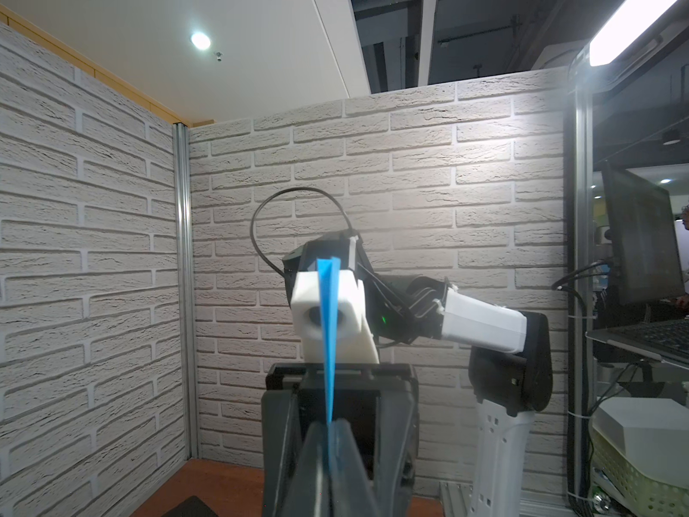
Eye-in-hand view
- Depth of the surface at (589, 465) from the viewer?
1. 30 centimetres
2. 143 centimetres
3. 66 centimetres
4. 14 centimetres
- 3.
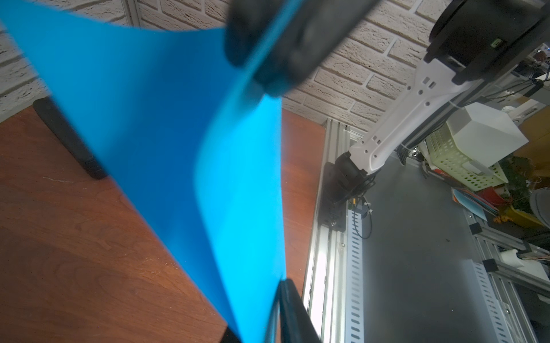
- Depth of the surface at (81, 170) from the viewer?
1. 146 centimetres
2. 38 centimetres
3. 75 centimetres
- 2.
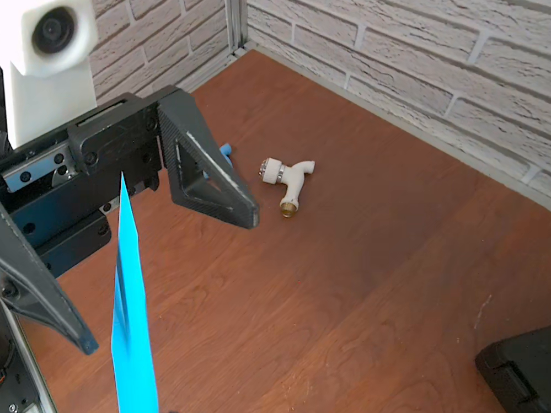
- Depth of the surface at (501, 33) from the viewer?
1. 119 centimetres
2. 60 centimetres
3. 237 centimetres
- 2.
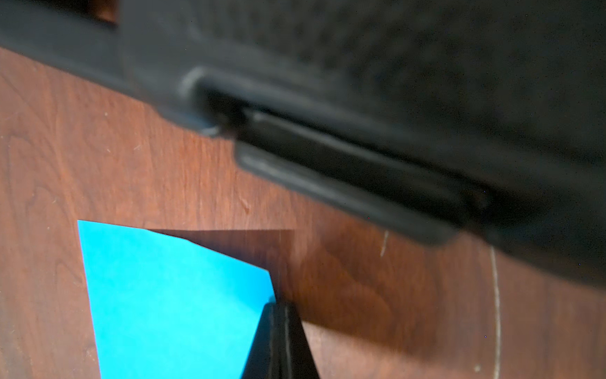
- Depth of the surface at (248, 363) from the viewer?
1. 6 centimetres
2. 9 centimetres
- 1.
